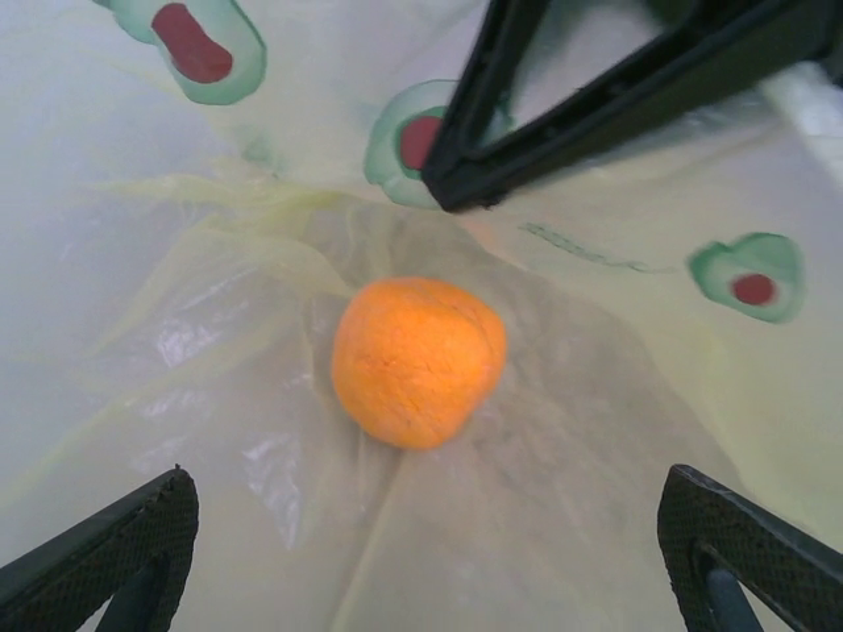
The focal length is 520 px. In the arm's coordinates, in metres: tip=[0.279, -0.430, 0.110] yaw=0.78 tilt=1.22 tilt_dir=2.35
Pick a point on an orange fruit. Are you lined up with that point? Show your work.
Orange fruit: pixel (419, 345)
Where the gripper would land if lowered vertically: (425, 624)
Error right in the picture ≈ -0.002 m
Error up in the picture ≈ 0.070 m
Picture right, in the arm's axes = (cos(yaw), sin(yaw)) = (cos(0.78), sin(0.78)) = (0.711, 0.703)
Picture up, in the arm's axes = (-sin(yaw), cos(yaw)) = (-0.703, 0.711)
Move = error right × picture right + error up × picture up = -0.002 × (0.711, 0.703) + 0.070 × (-0.703, 0.711) = (-0.051, 0.048) m
Goal = tip + move = (0.279, -0.430) + (-0.051, 0.048) = (0.228, -0.382) m
Distance to move = √((-0.051)² + 0.048²) = 0.070 m
Lined up (within 0.02 m)? 0.070 ≥ 0.02, so no
